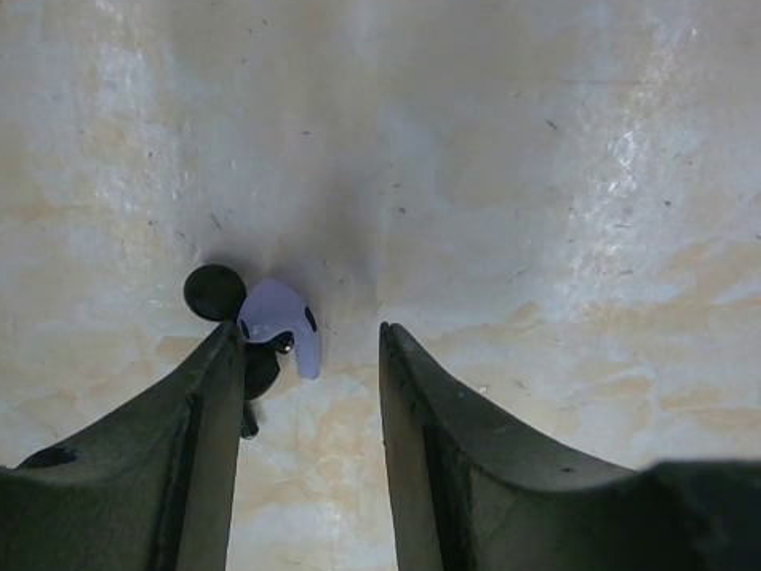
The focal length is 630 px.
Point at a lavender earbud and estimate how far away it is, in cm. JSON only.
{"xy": [274, 311], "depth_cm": 15.7}
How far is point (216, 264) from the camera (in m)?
0.160
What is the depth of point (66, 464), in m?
0.070
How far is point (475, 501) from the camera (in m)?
0.060
